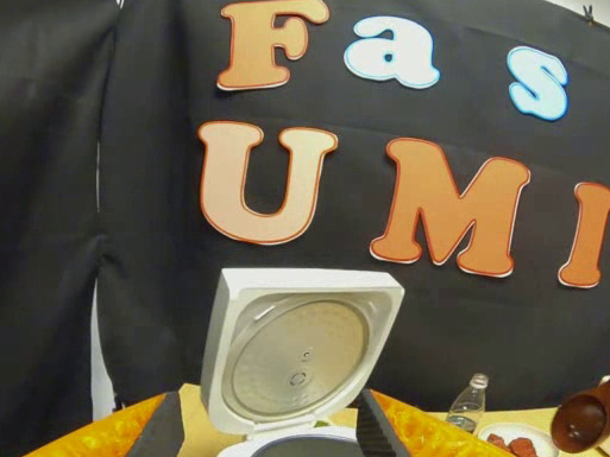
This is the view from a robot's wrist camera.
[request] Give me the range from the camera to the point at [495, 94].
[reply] 81.4 cm
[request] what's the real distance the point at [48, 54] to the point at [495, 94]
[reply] 105.2 cm
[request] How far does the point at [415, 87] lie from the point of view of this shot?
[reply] 83.0 cm
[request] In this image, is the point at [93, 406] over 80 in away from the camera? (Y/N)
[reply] N
